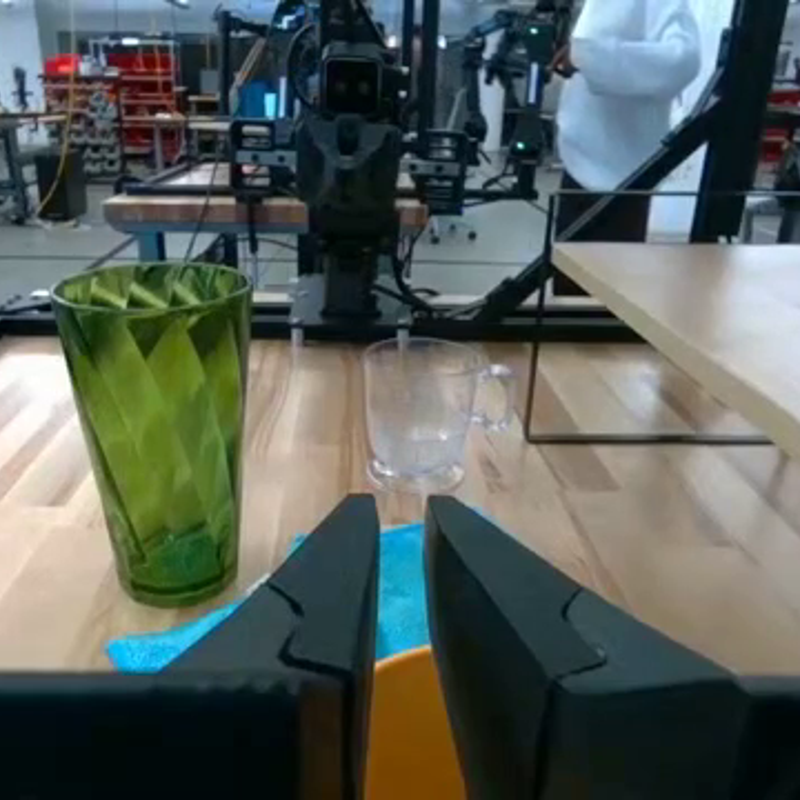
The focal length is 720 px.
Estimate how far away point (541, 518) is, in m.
0.44
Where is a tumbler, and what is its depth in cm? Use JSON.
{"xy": [158, 434], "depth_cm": 32.7}
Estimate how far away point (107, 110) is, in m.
4.57
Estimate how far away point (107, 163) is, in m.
4.73
